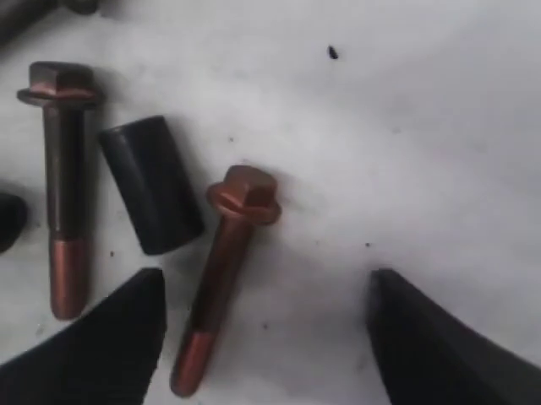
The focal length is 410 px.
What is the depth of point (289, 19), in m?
0.110
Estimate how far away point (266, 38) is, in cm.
11.2
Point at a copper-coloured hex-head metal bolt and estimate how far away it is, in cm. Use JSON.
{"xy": [62, 89], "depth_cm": 10.6}
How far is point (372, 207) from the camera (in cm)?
11.9
